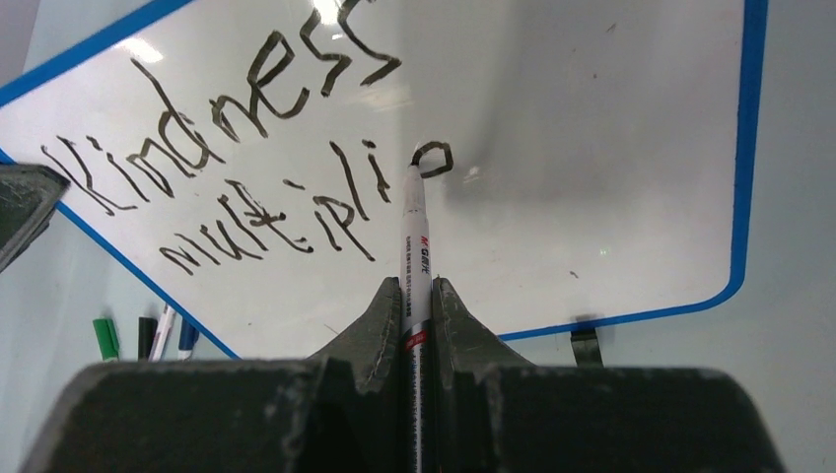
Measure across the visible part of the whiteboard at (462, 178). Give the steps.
Physical span ≈ 29.1 cm
Edges: (71, 178), (750, 178)
Span in pixels = 750 - 71 = 679 px
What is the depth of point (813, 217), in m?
0.21
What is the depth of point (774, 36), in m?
0.22
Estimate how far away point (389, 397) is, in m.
0.08
